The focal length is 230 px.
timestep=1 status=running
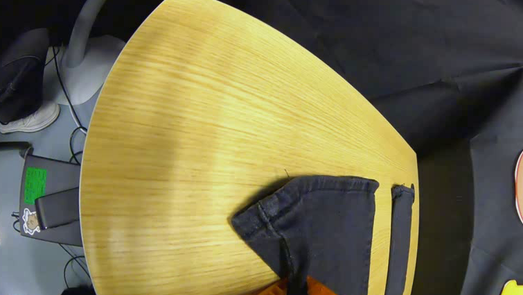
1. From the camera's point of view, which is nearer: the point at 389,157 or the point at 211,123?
The point at 211,123
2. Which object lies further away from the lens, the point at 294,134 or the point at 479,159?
The point at 479,159
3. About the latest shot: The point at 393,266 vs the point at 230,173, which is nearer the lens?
The point at 230,173
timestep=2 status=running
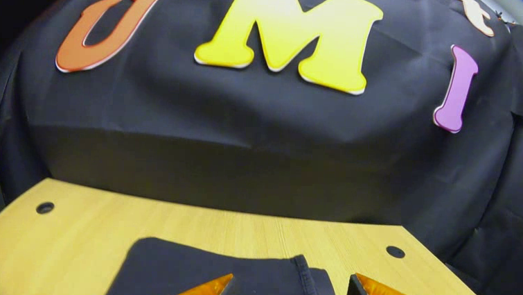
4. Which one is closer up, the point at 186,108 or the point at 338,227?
The point at 186,108
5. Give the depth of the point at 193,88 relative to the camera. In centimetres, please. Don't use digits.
Forty centimetres
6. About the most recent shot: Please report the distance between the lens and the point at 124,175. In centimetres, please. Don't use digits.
Forty-two centimetres
